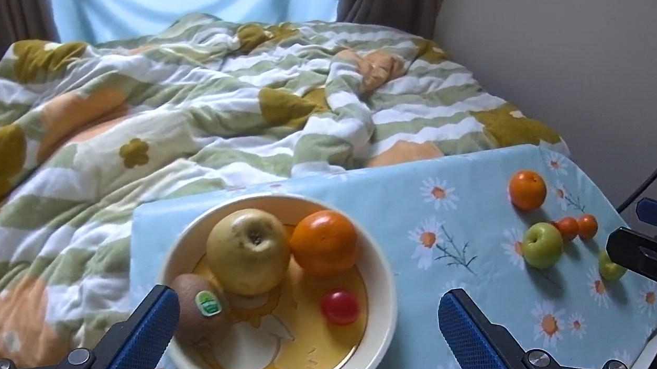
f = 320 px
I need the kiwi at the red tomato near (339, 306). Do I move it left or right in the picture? Right.
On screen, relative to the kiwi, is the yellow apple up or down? Up.
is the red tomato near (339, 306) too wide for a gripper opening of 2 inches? No.
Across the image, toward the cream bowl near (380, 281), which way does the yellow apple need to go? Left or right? Right.
